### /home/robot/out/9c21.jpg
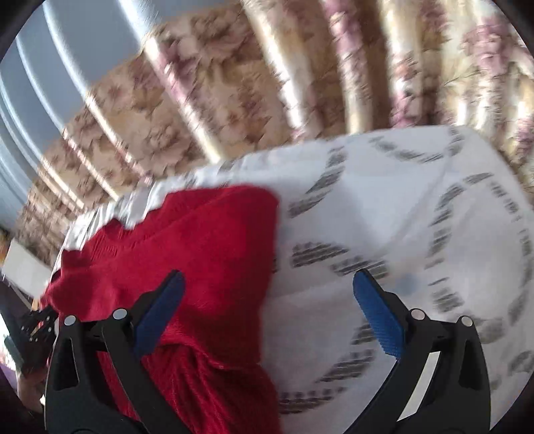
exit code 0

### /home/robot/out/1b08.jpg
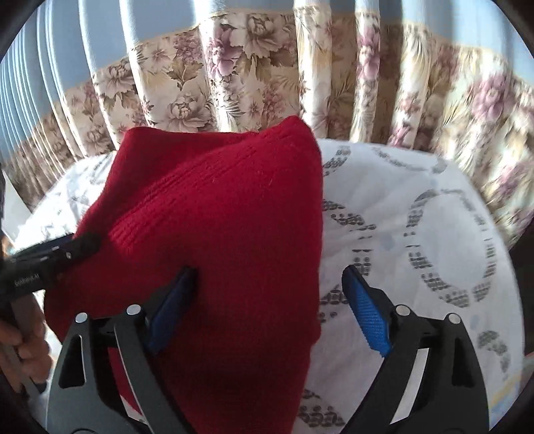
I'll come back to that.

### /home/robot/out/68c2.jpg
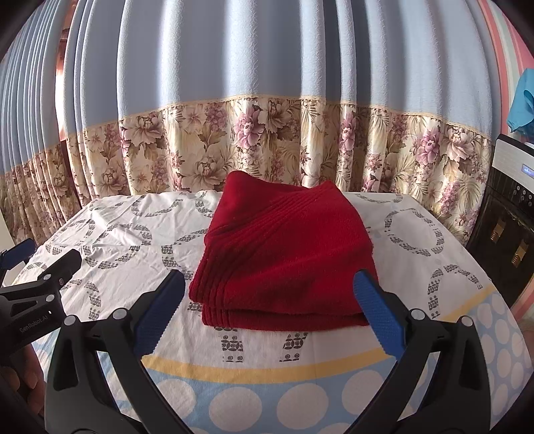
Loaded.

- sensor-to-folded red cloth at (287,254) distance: 23 centimetres
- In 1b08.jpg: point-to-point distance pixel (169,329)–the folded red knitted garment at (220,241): 6 centimetres
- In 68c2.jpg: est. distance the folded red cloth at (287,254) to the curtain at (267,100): 49 centimetres
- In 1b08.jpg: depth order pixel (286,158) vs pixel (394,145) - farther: pixel (394,145)
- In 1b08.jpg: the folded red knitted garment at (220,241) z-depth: 11 centimetres
